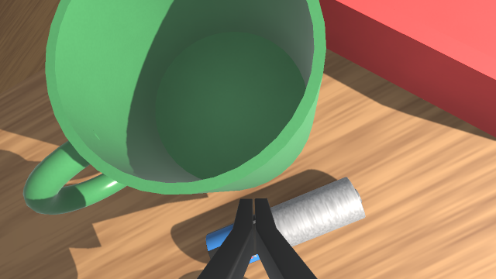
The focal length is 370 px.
Operator: from the fingertips, is the mug under 10 centimeters away
Robot: yes
Operator: camera view, up or down, to get the fingers pointed at the point at (18, 9)
Robot: up
Operator: Along the line the hand is pointing, how far ahead of the fingertips does the point at (173, 114) lie? Answer in cm.
Robot: 4.3 centimeters
Operator: I need to point straight at the battery. How much left/right, how much up/down? Answer in cm.
Robot: right 2.1 centimeters / down 0.5 centimeters
Operator: How far forward must the end effector still travel before its fingertips come level with the point at (18, 9)? Answer in cm.
Robot: 8.5 centimeters
Operator: Do I correct left or right to get aligned with the point at (173, 114)?
Robot: left
Operator: Compared with the jaws, is the point at (28, 12) on the left or the right?
Robot: left
Operator: Robot, how far up or down in your own frame do you need to shift to line up with the point at (173, 114)? Answer in cm.
Robot: up 2.7 centimeters
